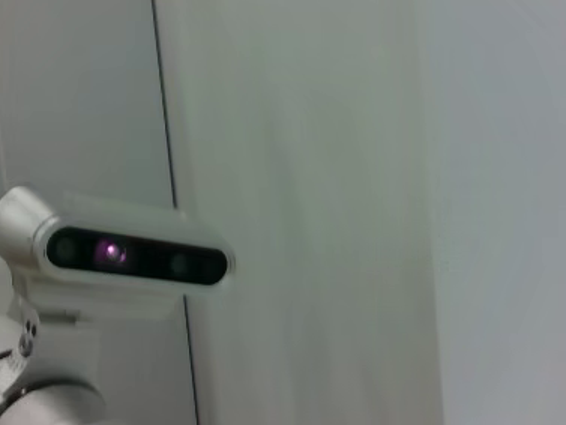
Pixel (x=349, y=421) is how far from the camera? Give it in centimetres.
137.0 centimetres from the camera.
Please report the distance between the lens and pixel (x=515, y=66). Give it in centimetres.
Approximately 72.7 centimetres.
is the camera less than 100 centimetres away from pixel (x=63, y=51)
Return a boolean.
False
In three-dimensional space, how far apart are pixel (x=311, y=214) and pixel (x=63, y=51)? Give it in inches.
Best guess: 31.6 inches.
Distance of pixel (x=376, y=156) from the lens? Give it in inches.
It's roughly 47.4 inches from the lens.
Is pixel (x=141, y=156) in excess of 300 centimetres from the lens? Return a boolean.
False
